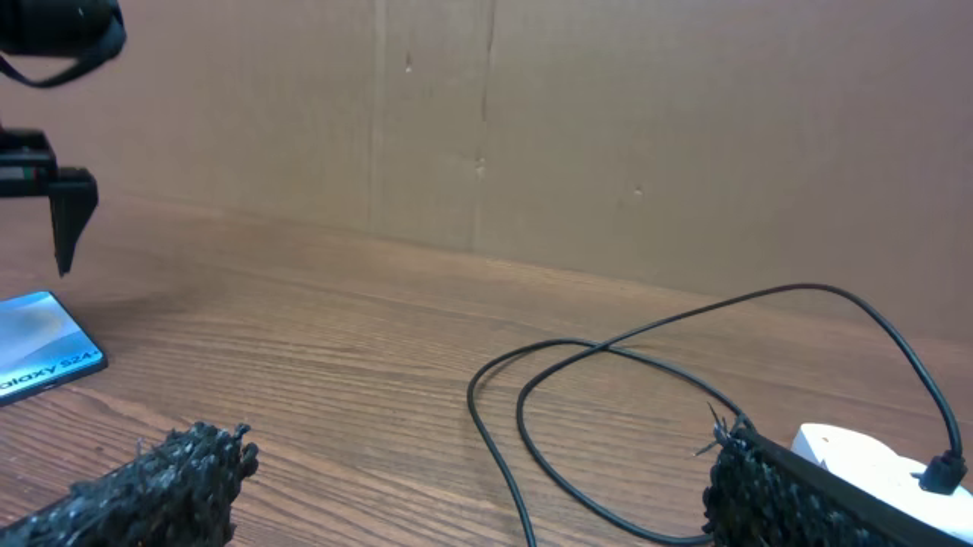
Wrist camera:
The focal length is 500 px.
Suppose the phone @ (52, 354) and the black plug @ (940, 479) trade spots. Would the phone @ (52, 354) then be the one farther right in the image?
Yes.
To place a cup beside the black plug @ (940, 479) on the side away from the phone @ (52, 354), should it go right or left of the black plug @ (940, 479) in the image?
Right.
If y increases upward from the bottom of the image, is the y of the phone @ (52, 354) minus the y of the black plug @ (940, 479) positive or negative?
Positive.
